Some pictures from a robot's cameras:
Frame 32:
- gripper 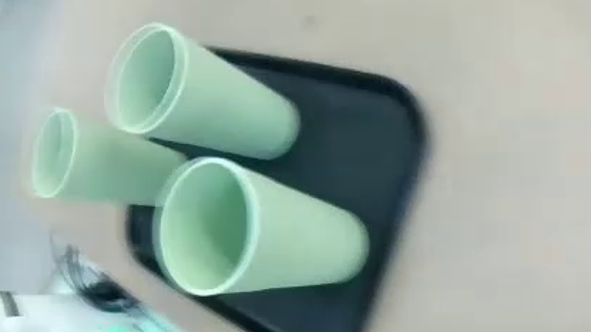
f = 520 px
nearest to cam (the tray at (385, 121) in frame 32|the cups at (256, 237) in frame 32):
The cups
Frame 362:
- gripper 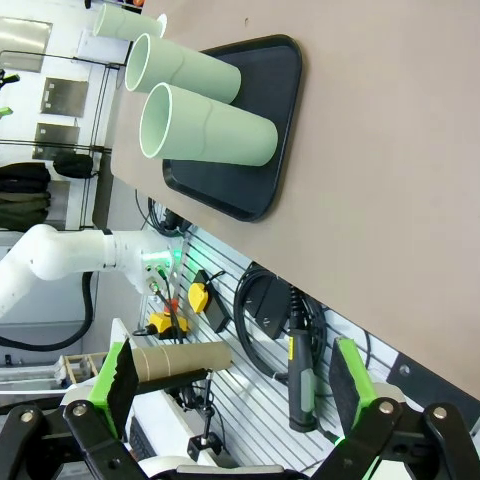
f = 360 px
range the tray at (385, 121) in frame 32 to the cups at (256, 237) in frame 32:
196 mm
